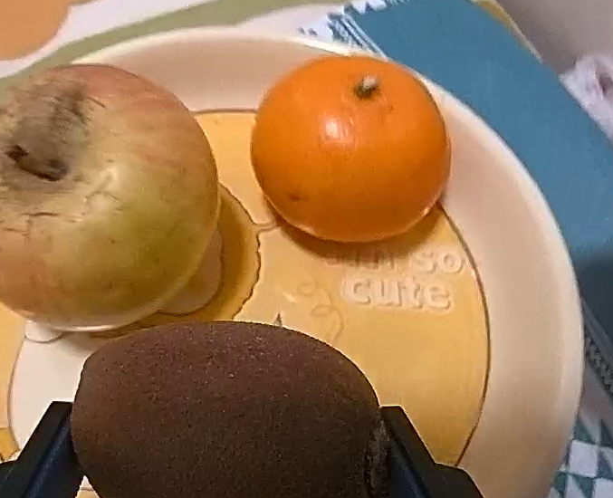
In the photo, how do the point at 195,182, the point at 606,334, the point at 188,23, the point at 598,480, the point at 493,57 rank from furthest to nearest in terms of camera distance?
the point at 188,23 > the point at 493,57 > the point at 606,334 > the point at 598,480 > the point at 195,182

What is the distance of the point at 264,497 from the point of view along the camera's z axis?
8.7 centimetres

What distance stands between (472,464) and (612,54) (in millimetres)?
713

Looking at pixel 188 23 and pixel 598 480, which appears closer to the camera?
pixel 598 480

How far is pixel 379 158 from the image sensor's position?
0.484ft

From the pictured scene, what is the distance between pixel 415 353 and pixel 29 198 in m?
0.116

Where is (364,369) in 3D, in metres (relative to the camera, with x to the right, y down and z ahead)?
(0.017, 0.035, 0.161)

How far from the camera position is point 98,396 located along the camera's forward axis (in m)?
0.095

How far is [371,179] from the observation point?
0.149 metres

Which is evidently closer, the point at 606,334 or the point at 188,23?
the point at 606,334

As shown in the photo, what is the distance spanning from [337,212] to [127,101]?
64 millimetres

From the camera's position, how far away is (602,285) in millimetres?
187

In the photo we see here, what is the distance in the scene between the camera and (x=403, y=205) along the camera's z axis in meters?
0.156

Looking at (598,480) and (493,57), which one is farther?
(493,57)

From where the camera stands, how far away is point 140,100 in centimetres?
12.5

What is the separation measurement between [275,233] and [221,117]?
0.173 ft

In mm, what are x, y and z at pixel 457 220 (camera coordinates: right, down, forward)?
(52, -10, 185)

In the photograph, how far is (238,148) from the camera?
0.197 metres

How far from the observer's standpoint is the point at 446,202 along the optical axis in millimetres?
188

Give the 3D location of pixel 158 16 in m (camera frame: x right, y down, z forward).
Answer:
(-0.146, -0.241, 0.525)

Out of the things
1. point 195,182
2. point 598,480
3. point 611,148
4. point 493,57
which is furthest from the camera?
point 493,57

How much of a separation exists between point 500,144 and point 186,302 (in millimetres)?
112

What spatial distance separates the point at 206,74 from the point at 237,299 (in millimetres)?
85
